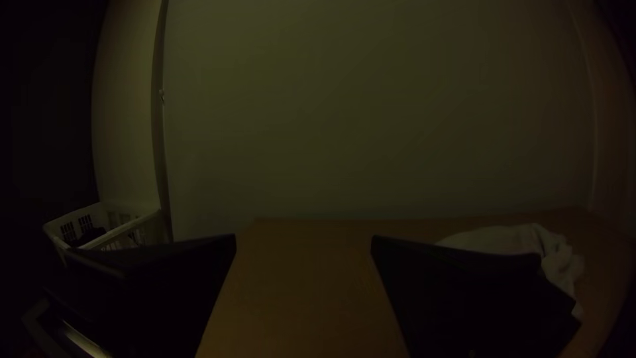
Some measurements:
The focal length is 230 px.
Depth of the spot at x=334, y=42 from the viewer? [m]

0.509 m

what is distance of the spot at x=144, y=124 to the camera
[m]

0.679 m

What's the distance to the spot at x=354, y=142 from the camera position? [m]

0.553 m

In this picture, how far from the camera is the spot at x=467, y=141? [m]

0.495 m

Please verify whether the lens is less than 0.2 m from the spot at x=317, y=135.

no

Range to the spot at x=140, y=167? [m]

0.722 m

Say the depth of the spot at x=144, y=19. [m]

0.588 m

